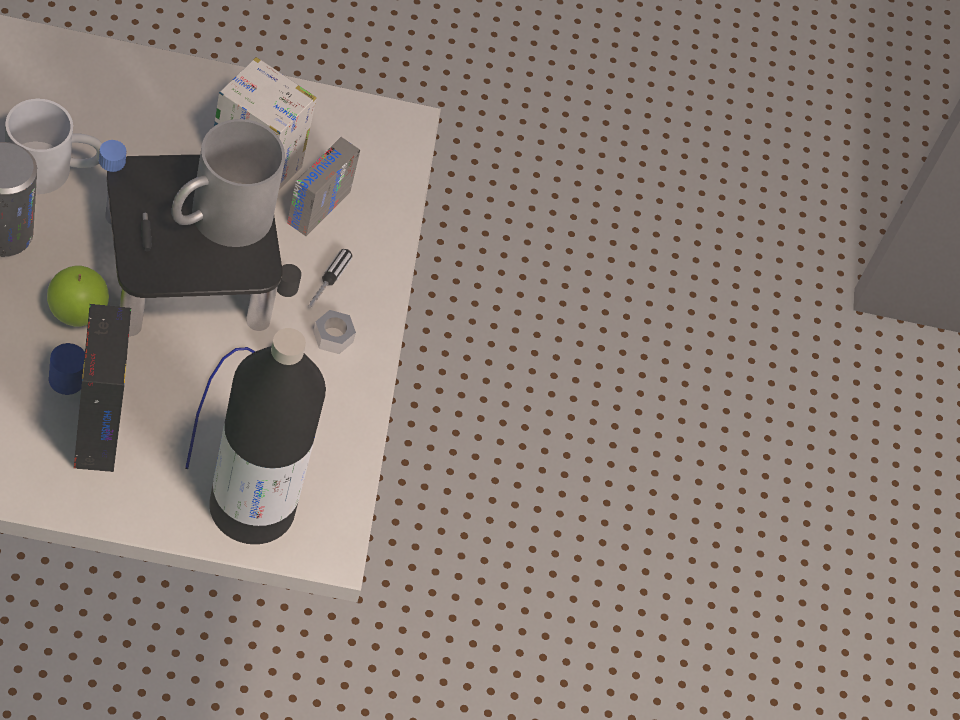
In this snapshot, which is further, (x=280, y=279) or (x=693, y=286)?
(x=693, y=286)

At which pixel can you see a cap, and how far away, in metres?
[112,155], 2.600 metres

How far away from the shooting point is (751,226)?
4.061m

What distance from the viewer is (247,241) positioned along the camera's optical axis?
8.488 ft

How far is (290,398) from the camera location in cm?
230.0

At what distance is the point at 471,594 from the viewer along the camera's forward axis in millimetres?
3602

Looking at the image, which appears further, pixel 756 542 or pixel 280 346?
pixel 756 542

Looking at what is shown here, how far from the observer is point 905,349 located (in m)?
3.985

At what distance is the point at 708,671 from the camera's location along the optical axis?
3.607 meters

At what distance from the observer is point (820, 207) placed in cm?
411.0

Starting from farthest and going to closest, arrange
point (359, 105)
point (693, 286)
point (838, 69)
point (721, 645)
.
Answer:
1. point (838, 69)
2. point (693, 286)
3. point (721, 645)
4. point (359, 105)

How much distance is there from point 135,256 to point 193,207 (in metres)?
0.082

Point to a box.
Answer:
[102,387]

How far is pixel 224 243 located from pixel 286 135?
5.83 inches

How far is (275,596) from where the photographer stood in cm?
354.2

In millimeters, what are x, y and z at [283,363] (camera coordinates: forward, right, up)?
(2275, -180, -3)

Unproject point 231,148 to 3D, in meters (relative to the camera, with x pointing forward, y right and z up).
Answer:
(2.581, -0.258, 0.219)

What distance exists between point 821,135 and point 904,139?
0.148 meters

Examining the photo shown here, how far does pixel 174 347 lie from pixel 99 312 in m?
0.203
